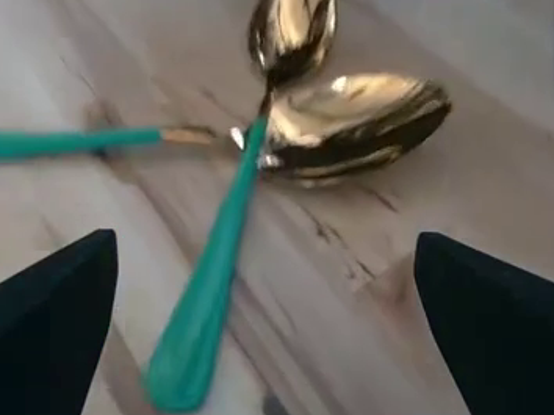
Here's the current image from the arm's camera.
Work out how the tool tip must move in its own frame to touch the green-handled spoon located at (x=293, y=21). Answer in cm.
1.6 centimeters right, 3.9 centimeters up, 10.3 centimeters forward
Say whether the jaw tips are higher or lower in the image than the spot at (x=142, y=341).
Higher
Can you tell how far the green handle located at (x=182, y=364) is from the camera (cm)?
~13.6 centimeters
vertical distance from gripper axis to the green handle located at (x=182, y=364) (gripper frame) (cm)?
4.2 centimeters down
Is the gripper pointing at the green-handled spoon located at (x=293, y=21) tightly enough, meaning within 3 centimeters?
No
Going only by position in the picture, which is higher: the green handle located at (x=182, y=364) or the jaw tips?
The jaw tips
